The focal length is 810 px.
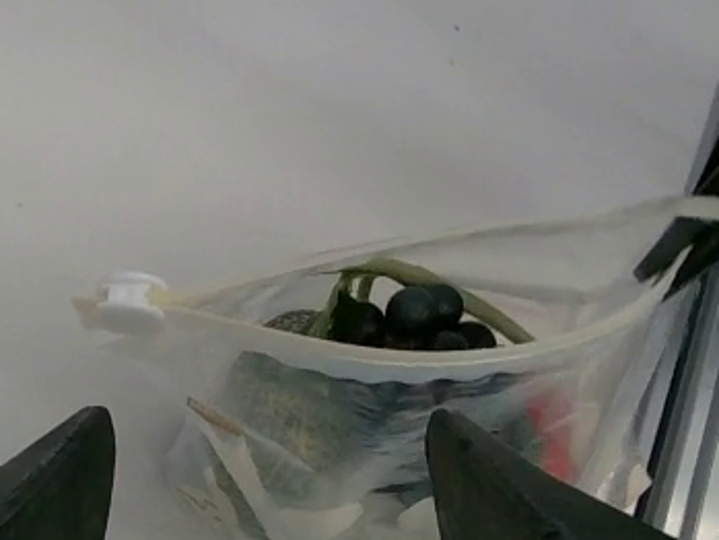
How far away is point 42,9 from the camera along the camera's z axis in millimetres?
505

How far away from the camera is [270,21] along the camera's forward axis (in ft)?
1.827

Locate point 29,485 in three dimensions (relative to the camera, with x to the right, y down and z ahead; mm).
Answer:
(-43, 28, 100)

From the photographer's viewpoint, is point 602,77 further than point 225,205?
Yes

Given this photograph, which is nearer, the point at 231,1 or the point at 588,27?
the point at 231,1

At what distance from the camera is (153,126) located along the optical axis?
0.485 m

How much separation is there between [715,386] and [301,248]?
0.273 meters

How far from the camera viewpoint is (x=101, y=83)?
0.490 metres

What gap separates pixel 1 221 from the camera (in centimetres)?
42.4

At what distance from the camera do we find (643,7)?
68.6cm

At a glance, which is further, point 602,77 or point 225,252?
point 602,77

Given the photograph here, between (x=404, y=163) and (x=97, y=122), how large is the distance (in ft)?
0.634

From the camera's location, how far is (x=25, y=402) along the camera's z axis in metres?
0.380

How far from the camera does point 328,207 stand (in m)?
0.494

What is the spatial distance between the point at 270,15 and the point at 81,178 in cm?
18.9

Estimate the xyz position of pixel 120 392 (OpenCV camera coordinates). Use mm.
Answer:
(-122, 63, 398)

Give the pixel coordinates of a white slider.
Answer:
(126, 301)

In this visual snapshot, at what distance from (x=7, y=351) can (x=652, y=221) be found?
309 millimetres
